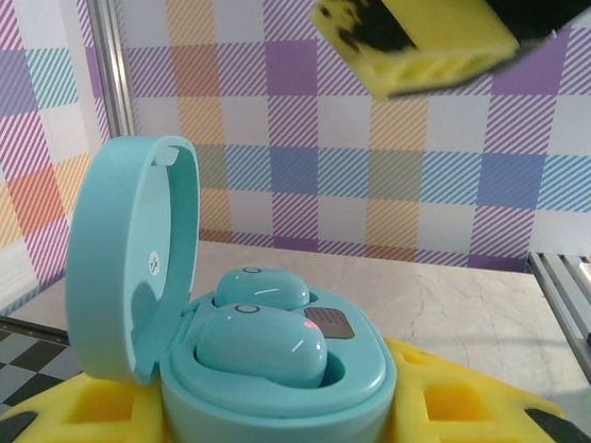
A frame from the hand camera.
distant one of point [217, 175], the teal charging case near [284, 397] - point [217, 175]
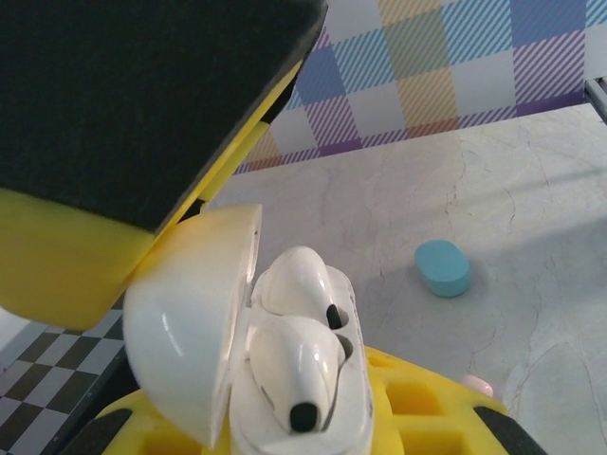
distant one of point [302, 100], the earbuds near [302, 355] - point [302, 100]
